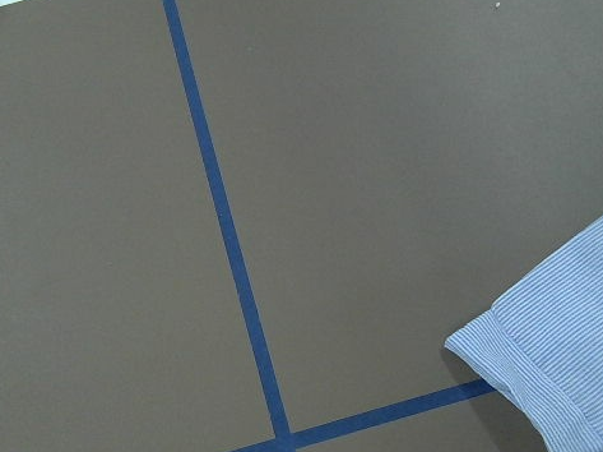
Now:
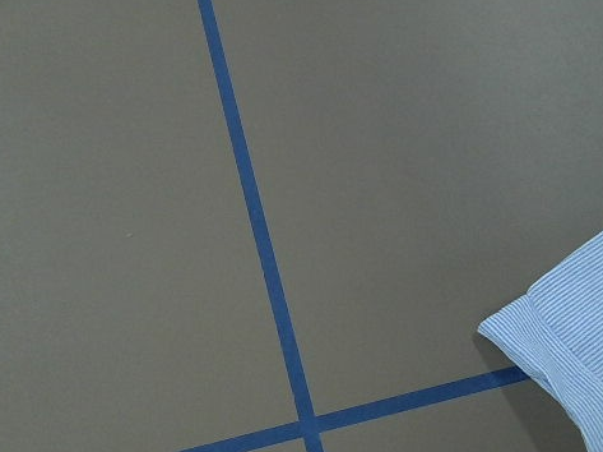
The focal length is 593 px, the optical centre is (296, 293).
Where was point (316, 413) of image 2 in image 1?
[292, 430]
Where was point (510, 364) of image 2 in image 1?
[477, 377]
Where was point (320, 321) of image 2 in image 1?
[294, 341]
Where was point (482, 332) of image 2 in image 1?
[449, 347]
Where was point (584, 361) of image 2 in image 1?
[547, 372]
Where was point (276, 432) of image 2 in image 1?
[253, 449]
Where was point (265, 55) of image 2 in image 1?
[237, 87]
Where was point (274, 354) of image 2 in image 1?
[250, 374]
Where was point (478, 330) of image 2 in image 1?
[445, 345]
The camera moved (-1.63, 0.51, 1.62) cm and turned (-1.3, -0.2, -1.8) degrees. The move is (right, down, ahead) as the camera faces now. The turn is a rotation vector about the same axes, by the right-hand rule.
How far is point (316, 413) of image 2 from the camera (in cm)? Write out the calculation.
In image 1: (292, 430)
Lens distortion: small
With the camera's turn undone = (292, 430) rotated by (1.3, 0.2, 1.8) degrees = (290, 416)
Shift in x = 290 − 316 = -26 px
Pixels from centre = 290 − 296 = -6 px
Depth = (focal length × move right − pixels from centre × move ahead) / shift = (593 × (-1.63) − (-6) × 1.62) / (-26) = (-966.59 − (-9.72)) / (-26) = -956.87 / (-26) = 36.8 cm
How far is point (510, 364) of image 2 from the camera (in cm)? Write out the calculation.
In image 1: (477, 377)
Lens distortion: small
With the camera's turn undone = (477, 377) rotated by (1.3, 0.2, 1.8) degrees = (476, 369)
Shift in x = 476 − 510 = -34 px
Pixels from centre = 476 − 296 = 180 px
Depth = (focal length × move right − pixels from centre × move ahead) / shift = (593 × (-1.63) − 180 × 1.62) / (-34) = (-966.59 − 291.6) / (-34) = -1258.19 / (-34) = 37.0 cm
